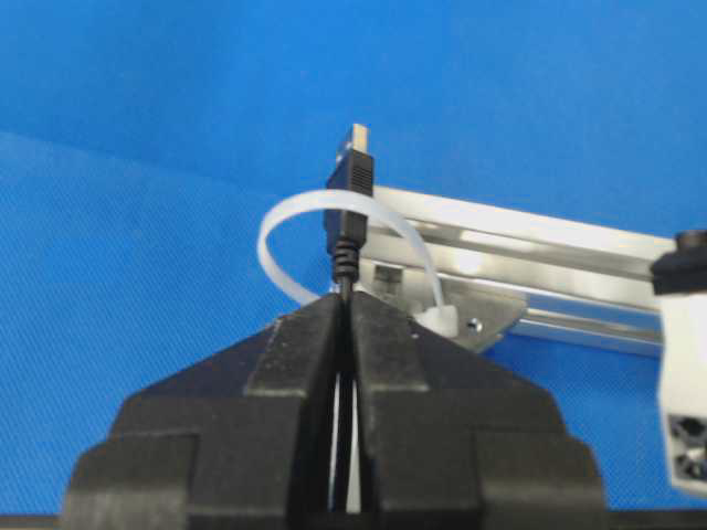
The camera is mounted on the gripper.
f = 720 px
Given pixel (567, 75) and pixel (614, 301), the farther one from the lens is pixel (567, 75).
Measured in 3D, the distance from pixel (372, 258) to pixel (208, 263) is 58 mm.
Straight-line distance, pixel (525, 417) to pixel (567, 75): 254 mm.
Out of pixel (372, 258) and pixel (525, 417), closest to the camera is pixel (525, 417).
The distance of pixel (101, 338) from pixel (614, 301) is about 155 mm.
